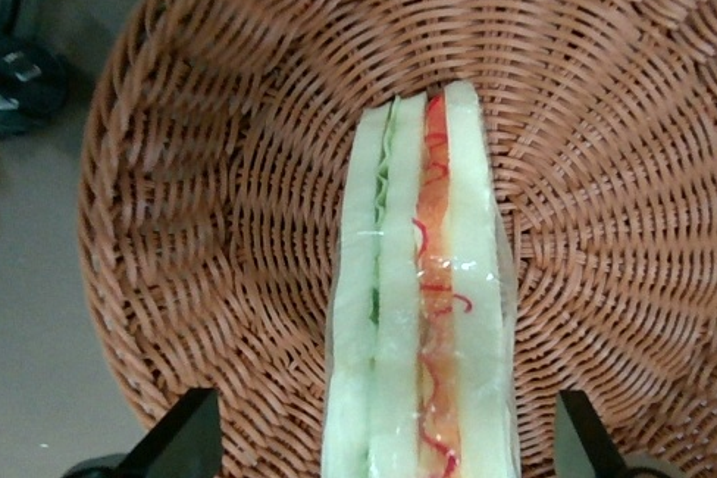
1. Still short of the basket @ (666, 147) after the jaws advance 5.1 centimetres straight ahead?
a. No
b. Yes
b.
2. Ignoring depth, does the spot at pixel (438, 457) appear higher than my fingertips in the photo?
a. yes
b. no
b.
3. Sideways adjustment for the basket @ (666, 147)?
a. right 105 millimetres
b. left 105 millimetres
a.
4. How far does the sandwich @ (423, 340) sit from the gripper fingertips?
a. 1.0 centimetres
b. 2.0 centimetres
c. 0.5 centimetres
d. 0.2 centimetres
b.
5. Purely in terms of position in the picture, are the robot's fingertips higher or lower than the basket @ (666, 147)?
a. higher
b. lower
b.
